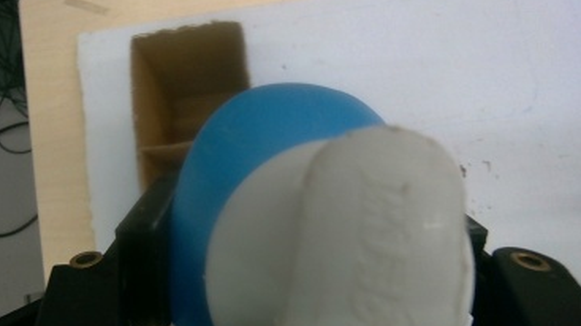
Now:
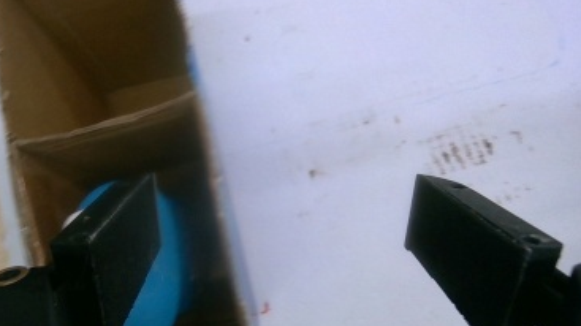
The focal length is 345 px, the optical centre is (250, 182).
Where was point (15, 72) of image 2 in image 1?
[138, 101]
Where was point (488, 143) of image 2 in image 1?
[463, 168]
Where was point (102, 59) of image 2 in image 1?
[178, 80]
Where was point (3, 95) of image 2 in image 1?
[135, 118]
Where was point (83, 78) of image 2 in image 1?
[163, 93]
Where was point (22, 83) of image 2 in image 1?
[141, 107]
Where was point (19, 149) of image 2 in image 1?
[143, 152]
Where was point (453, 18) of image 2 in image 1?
[451, 65]
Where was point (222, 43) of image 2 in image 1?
[264, 69]
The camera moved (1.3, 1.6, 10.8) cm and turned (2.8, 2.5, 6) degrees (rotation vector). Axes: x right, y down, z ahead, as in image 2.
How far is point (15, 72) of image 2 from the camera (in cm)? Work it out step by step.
Same point in image 1: (138, 101)
Lens distortion: small
With the camera's turn undone = (138, 101) rotated by (-2.8, -2.5, -6) degrees = (115, 130)
Shift in x = 115 − 15 = 100 px
Pixels from centre = 115 − 250 = -135 px
Depth = (focal length × move right − pixels from centre × move ahead) ÷ shift = (345 × 1.3 − (-135) × 10.8) ÷ 100 = (448.5 − (-1458)) ÷ 100 = 1906.5 ÷ 100 = 19.1 cm
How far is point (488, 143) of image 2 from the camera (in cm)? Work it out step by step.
Same point in image 1: (463, 168)
Lens distortion: small
With the camera's turn undone = (463, 168) rotated by (-2.8, -2.5, -6) degrees = (441, 164)
Shift in x = 441 − 488 = -47 px
Pixels from centre = 441 − 250 = 191 px
Depth = (focal length × move right − pixels from centre × move ahead) ÷ shift = (345 × 1.3 − 191 × 10.8) ÷ (-47) = (448.5 − 2062.8) ÷ (-47) = -1614.3 ÷ (-47) = 34.3 cm
